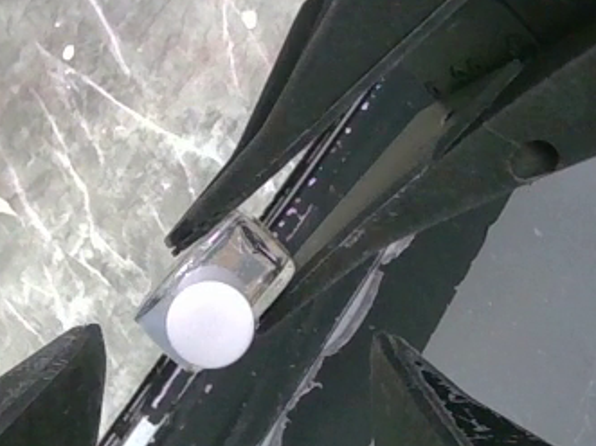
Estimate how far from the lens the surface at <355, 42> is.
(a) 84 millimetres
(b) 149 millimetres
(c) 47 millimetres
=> (b)
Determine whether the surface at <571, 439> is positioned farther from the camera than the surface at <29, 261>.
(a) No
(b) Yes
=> (b)
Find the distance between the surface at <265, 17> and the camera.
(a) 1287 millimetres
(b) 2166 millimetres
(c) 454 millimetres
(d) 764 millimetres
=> (c)
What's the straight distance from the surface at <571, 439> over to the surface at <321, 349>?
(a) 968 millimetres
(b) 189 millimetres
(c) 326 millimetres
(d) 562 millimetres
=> (b)
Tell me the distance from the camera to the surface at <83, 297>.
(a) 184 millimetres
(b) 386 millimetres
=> (b)
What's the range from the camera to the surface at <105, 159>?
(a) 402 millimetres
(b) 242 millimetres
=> (a)
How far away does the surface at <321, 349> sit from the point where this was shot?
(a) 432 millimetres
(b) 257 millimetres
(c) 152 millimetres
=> (a)
